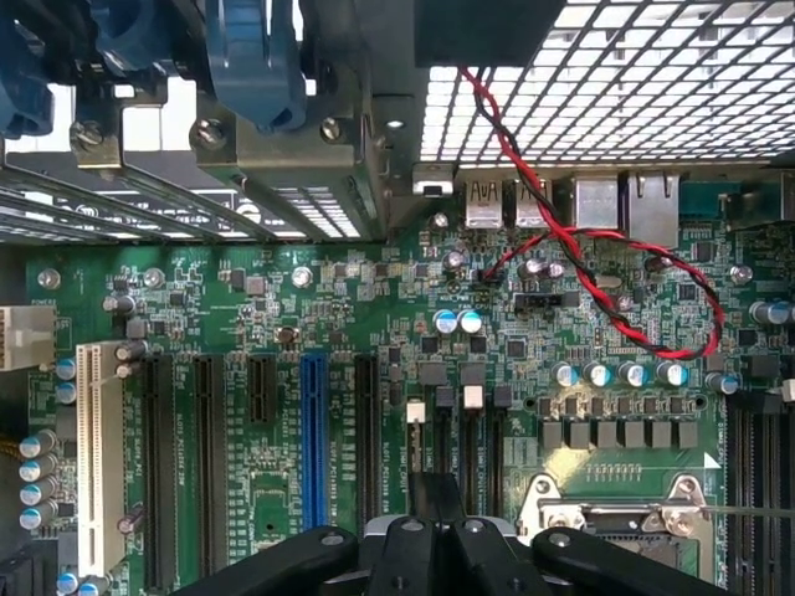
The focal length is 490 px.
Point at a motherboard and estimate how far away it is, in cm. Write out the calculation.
Pixel: (241, 396)
Edges: (31, 395), (774, 383)
Span in the image = √((774 - 31)² + (395 - 383)²) = 743 px
Real span ≈ 29.4 cm
Depth = focal length · real span / span in the image = 490 · 29.4 / 743 = 19.4 cm
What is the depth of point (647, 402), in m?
0.190
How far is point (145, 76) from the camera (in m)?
0.080
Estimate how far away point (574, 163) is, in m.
0.155
